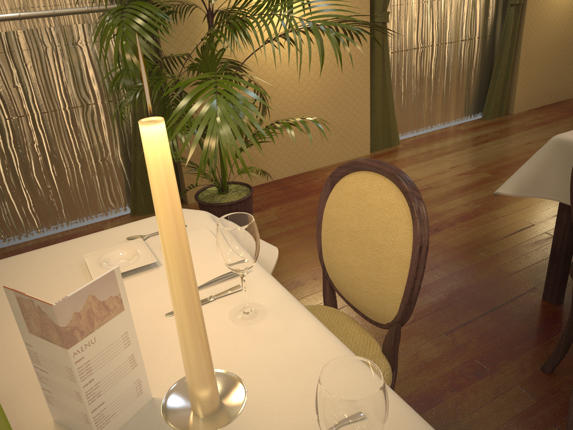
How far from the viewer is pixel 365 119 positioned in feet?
13.5

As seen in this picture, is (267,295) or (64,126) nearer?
(267,295)

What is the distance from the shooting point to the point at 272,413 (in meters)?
0.83

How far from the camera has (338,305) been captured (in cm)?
234

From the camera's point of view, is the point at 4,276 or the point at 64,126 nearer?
the point at 4,276

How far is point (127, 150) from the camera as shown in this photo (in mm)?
3398

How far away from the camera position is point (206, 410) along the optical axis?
1.30ft

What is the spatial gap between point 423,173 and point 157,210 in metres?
3.64

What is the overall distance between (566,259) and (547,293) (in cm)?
20

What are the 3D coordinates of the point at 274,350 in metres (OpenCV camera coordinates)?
(-0.02, 0.26, 0.97)

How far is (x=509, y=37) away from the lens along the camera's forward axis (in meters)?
4.68

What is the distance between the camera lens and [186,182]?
3.50 m

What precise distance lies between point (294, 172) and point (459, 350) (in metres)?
2.22

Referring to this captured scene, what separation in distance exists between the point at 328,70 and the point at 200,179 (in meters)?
1.28

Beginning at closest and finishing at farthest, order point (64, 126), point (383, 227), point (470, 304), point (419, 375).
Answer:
point (383, 227) → point (419, 375) → point (470, 304) → point (64, 126)

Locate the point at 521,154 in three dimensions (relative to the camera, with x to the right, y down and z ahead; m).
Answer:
(1.89, -0.49, 3.99)

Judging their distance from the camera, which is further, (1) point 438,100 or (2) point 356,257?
(1) point 438,100

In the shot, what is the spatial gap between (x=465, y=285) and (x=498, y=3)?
135 inches

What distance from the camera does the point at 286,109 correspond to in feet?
12.2

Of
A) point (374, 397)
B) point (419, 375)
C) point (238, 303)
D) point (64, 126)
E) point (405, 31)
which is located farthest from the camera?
point (405, 31)

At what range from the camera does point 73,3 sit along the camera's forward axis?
2.99 metres

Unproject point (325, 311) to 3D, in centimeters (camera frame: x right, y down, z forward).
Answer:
(12, 30, 153)

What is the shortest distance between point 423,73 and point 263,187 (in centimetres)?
193
